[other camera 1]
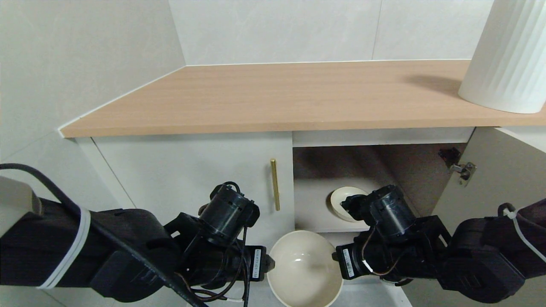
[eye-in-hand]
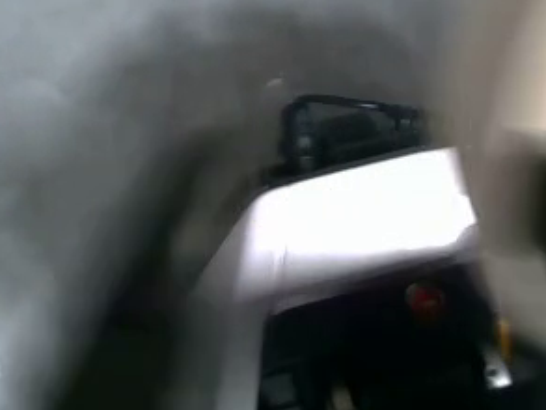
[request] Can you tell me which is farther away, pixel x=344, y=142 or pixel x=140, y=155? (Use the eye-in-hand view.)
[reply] I think pixel x=140, y=155.
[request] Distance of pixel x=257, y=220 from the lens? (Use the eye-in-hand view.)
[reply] Maybe 44.1 centimetres.
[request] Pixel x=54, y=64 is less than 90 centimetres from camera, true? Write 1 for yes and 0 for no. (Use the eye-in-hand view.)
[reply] 1
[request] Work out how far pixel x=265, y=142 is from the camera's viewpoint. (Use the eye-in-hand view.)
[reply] I'd estimate 67.6 centimetres.
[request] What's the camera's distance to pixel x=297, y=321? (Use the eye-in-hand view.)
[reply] Somewhere near 47.0 centimetres.
